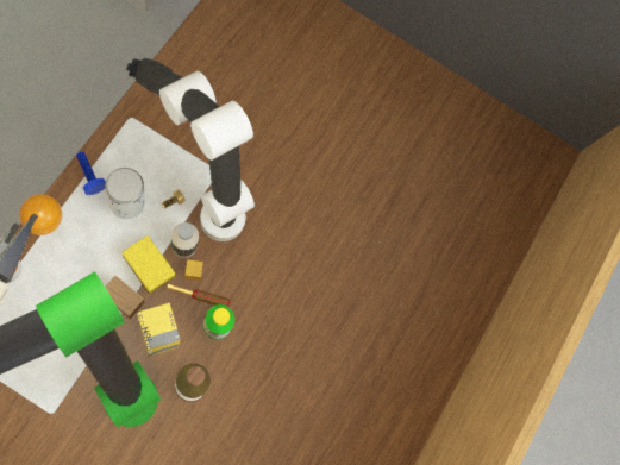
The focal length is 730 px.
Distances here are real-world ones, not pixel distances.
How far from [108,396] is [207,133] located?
1.456 ft

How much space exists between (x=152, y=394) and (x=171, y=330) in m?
0.16

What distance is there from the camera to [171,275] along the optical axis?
143.6 cm

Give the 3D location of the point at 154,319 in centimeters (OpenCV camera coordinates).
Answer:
(-28.5, 15.9, 132.4)

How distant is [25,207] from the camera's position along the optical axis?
4.512 ft

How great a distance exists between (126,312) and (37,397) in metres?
0.23

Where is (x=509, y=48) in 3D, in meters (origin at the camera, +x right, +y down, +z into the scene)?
(0.414, -0.385, 1.569)

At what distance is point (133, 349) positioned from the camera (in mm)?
1414

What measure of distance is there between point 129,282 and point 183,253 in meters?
0.12

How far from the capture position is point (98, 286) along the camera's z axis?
2.916 ft

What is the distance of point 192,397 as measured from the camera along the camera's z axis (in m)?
1.28

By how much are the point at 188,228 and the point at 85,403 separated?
38.6 cm

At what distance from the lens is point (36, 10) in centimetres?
245.2

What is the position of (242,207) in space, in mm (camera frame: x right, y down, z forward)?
(-129, -47, 1383)

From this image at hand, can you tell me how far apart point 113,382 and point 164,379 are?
0.35m

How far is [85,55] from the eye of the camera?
2.44 m

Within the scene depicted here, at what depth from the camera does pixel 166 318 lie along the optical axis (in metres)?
1.33

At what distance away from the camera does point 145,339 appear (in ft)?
4.30
